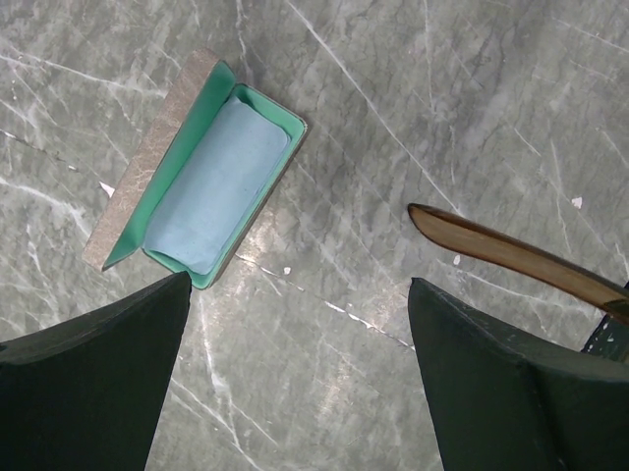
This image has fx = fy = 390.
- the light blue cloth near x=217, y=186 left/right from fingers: Left: 7 centimeters
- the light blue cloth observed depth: 31 centimeters
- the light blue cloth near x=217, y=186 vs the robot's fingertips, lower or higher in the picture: Higher
